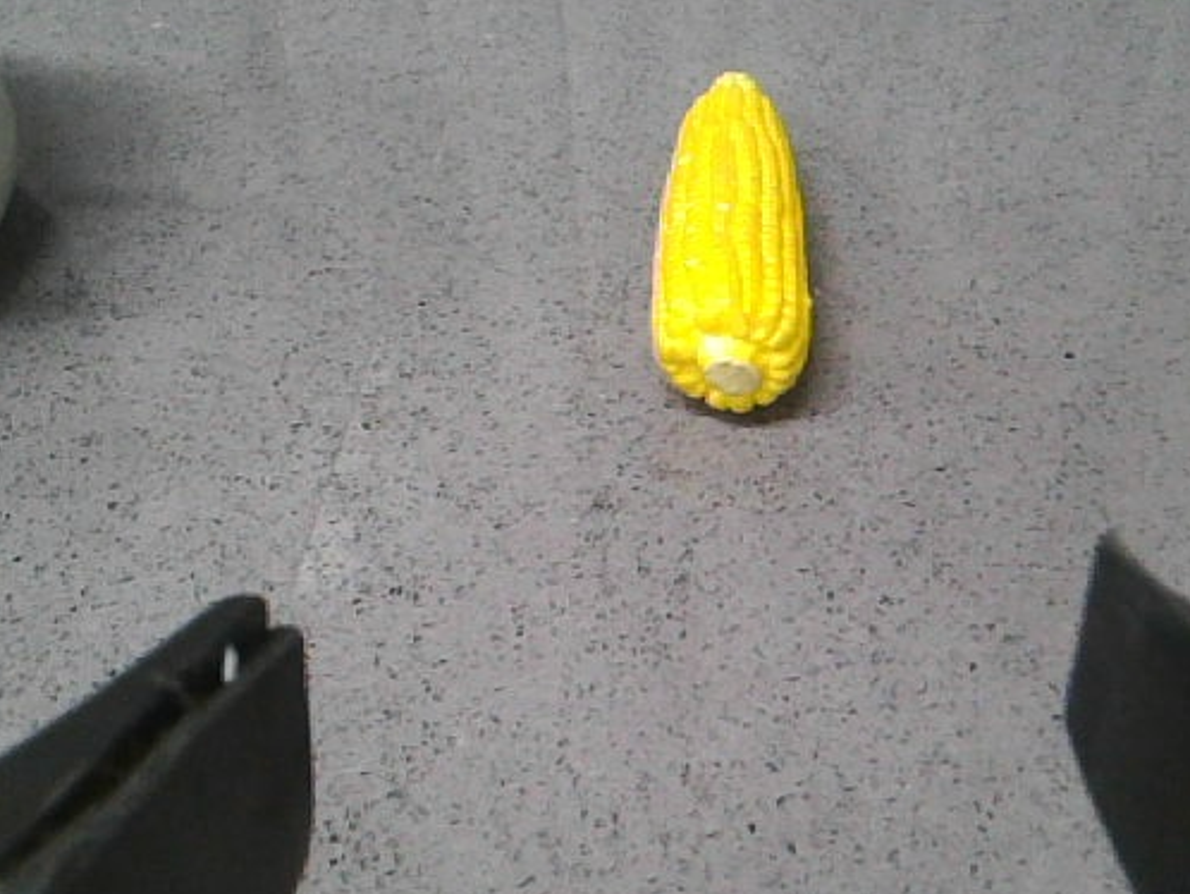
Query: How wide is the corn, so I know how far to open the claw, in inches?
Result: ~1.9 inches
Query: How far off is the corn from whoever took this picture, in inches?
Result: ~14.1 inches
